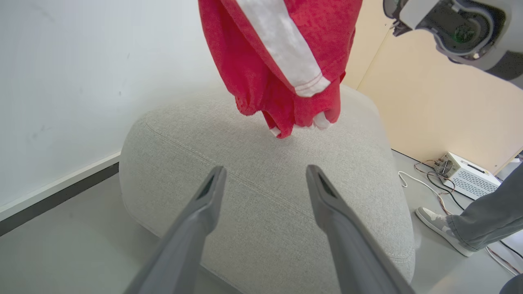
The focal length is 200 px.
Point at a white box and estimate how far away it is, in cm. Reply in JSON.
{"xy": [466, 179], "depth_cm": 129.8}
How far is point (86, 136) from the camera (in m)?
0.494
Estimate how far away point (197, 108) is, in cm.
38.5
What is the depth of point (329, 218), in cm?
7.5
